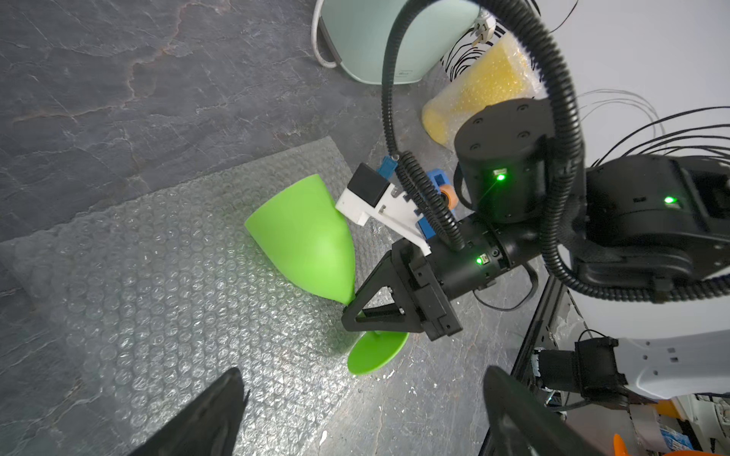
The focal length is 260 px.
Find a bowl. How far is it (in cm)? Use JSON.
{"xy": [304, 236], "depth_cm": 20.4}
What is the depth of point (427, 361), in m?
0.343
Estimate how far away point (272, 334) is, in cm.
24.3
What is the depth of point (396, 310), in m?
0.243
